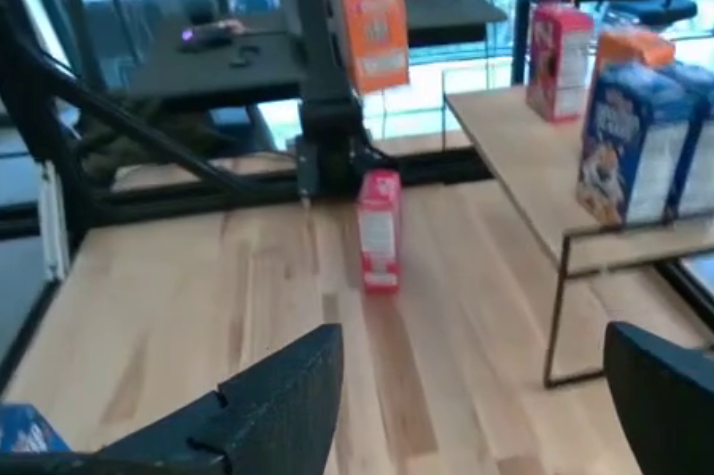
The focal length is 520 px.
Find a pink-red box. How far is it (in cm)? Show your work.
Pixel: (380, 188)
Edges: (380, 170), (380, 293)
Size in the image = 293 - 170 = 123 px
True size ≈ 14.2 cm
Depth = focal length * true size / size in the image = 520 * 14.2 / 123 = 60.0 cm
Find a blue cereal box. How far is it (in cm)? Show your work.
Pixel: (638, 111)
Edges: (612, 223), (650, 69)
Size in the image = sqrt((650 - 612)^2 + (223 - 69)^2) = 159 px
True size ≈ 12.6 cm
Depth = focal length * true size / size in the image = 520 * 12.6 / 159 = 41.2 cm
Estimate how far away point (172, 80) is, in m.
1.036
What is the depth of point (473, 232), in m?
0.710
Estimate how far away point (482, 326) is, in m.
0.569
